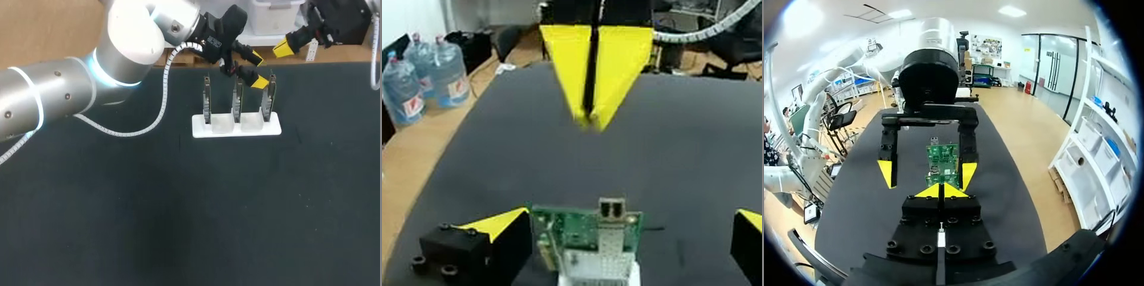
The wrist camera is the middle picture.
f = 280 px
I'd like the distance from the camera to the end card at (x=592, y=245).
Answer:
around 17.5 cm
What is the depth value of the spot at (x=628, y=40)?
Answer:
around 10.0 cm
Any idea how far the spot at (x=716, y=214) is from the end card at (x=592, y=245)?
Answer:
around 20.9 cm
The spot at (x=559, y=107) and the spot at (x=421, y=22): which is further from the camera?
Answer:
the spot at (x=421, y=22)
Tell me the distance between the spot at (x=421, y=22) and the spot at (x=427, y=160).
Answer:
around 137.7 cm
